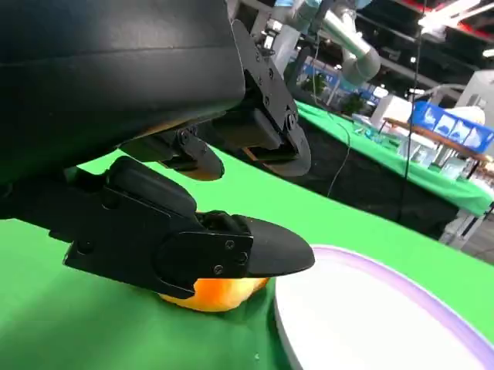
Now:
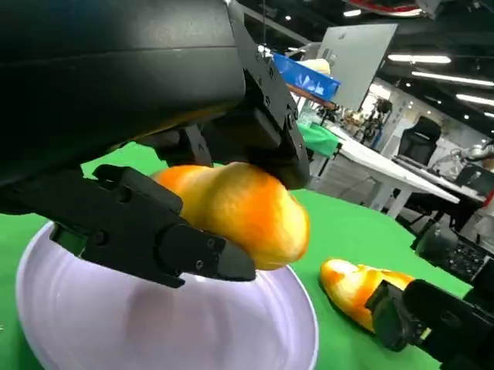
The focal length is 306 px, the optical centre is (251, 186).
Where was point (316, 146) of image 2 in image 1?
[463, 202]
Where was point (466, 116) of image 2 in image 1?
out of view
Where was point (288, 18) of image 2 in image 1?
[413, 60]
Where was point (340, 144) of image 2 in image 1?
[492, 203]
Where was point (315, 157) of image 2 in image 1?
[460, 215]
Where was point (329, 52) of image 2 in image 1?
[479, 98]
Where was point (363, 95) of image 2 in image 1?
out of view
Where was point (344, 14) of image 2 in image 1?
[483, 54]
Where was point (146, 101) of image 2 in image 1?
on the gripper
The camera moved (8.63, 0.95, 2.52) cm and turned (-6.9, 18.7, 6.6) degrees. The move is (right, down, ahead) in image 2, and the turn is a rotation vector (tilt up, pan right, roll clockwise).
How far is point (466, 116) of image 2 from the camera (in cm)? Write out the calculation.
Match in image 1: out of view, so can't triangulate
Estimated depth ≈ 525.3 cm
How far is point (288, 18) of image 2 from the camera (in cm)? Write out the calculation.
Match in image 1: (413, 60)
Lens distortion: small
Corrected for the turn = (413, 60) rotated by (6.9, -18.7, -6.6) degrees = (290, 18)
Shift in x = 290 - 288 = 2 px, too small to triangulate
Estimated depth ≈ 549.9 cm
